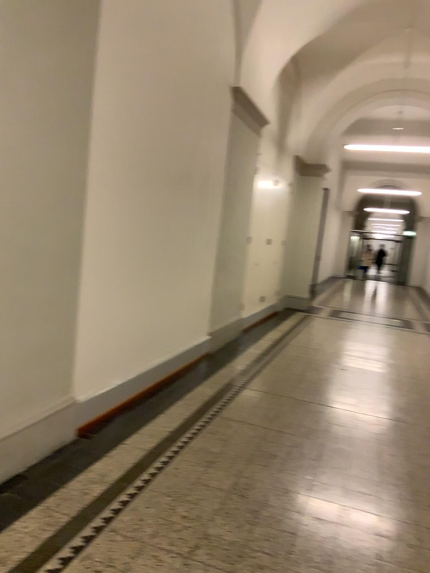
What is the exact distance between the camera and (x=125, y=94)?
307cm

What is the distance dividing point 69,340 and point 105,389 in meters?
0.64

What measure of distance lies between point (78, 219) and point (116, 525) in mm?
1646

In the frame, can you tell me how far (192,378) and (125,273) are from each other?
1587 millimetres

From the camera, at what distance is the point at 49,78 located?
2.40 meters

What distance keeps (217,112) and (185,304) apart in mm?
1908

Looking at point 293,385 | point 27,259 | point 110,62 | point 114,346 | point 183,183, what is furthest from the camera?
point 293,385

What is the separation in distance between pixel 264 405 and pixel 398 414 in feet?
3.88

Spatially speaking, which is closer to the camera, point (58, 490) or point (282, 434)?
point (58, 490)

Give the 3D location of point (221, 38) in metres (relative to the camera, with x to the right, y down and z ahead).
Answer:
(0.07, -2.30, 4.52)

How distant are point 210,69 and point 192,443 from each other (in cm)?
325

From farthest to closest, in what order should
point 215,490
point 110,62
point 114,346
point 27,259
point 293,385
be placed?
point 293,385, point 114,346, point 110,62, point 215,490, point 27,259

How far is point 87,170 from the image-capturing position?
2805 millimetres

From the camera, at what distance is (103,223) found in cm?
305

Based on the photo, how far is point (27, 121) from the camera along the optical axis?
2.29 meters

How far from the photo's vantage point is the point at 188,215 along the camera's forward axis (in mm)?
4312

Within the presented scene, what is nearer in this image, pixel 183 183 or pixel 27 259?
pixel 27 259

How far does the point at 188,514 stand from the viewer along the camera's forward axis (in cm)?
236

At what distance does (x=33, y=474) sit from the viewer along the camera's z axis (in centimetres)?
256

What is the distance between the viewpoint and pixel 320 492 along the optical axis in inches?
107

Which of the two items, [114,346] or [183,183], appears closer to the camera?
[114,346]

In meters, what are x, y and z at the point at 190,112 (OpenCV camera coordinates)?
(-0.20, -1.43, 4.05)

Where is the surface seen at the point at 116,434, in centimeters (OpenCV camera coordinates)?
(-65, 102, 315)
